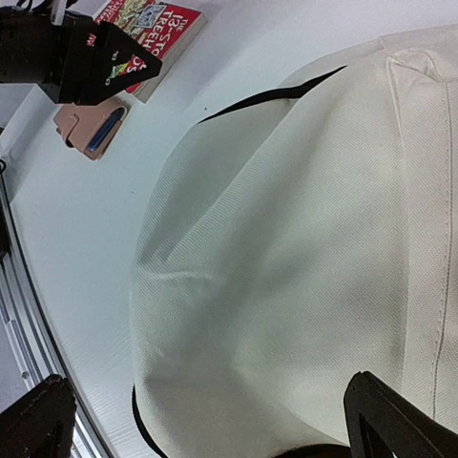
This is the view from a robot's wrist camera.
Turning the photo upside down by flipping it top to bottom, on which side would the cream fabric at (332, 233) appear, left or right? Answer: Right.
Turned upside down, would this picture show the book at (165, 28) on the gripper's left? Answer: No.
